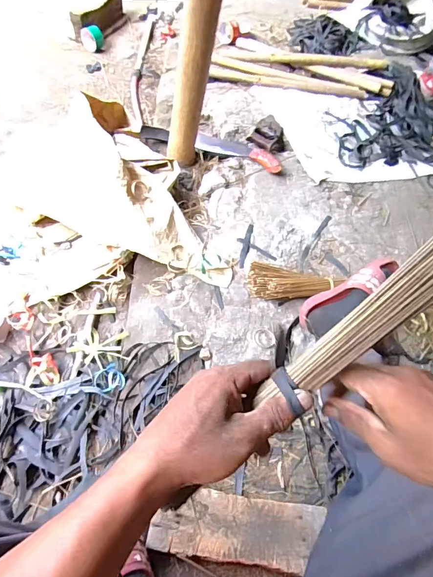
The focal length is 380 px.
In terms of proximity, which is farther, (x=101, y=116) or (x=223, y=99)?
(x=223, y=99)

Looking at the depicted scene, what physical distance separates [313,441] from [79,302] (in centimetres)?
63.1

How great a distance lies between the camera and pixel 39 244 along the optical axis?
1002mm

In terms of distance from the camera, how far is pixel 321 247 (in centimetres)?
102.8

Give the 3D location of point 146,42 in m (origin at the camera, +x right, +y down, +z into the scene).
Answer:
(-0.277, -0.965, 1.477)

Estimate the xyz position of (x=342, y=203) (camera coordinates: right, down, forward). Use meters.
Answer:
(0.369, -0.248, 1.102)

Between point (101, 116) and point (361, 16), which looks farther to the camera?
point (361, 16)

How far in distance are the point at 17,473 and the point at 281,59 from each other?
1507mm

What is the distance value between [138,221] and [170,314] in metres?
0.240

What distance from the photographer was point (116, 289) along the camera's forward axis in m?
0.937

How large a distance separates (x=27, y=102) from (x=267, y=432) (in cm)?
140.9

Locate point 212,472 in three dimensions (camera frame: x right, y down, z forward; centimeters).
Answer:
(-0.3, 13.6, 27.9)

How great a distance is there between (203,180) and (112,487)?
37.86 inches

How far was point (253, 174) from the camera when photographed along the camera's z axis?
3.603 ft

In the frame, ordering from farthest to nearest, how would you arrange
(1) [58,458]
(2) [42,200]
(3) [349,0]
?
(3) [349,0] → (2) [42,200] → (1) [58,458]

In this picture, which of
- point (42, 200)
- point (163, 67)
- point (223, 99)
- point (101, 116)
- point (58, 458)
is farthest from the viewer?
point (163, 67)

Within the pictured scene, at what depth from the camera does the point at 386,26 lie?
1.454 metres

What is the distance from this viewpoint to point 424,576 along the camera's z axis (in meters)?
0.440

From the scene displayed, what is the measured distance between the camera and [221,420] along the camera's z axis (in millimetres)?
285

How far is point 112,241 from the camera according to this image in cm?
95.9

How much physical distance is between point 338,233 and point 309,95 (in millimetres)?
586

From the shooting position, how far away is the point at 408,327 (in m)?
0.933

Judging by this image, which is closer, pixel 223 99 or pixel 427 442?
pixel 427 442
